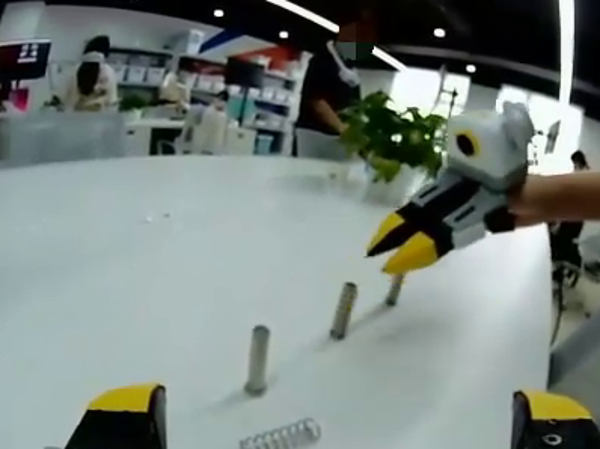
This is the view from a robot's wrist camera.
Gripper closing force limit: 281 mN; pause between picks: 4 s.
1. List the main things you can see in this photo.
Table, metal springs, grippers, leafy plant, people, shelves
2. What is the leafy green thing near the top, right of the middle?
A plant
3. What's the range from the camera to the loose spring located at <279, 440>?
17.4 centimetres
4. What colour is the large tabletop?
The large tabletop is white.
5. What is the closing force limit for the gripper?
The gripper's closing force limit is 281 mN.
6. Distance from camera to the spot at pixel <323, 163>: does it exceed 300 centimetres?
no
7. At what distance from the camera does the spot at pixel <169, 446> appear?
15.3 centimetres
8. how far apart the loose spring located at <279, 440> and the spot at pixel <314, 250>
33.7 centimetres
